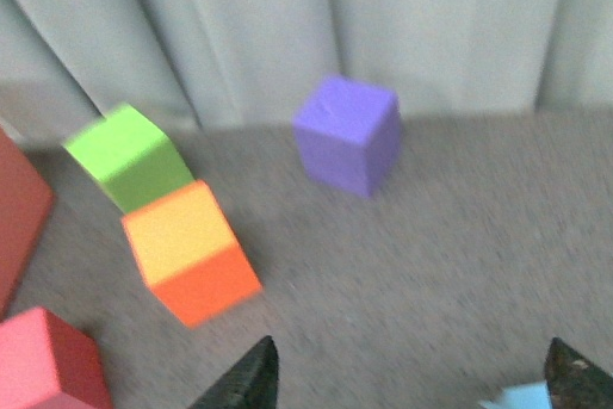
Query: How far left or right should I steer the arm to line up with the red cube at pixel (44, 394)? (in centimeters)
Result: Left by 17.6 cm
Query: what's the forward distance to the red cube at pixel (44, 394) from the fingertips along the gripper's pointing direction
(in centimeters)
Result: 10.3 cm
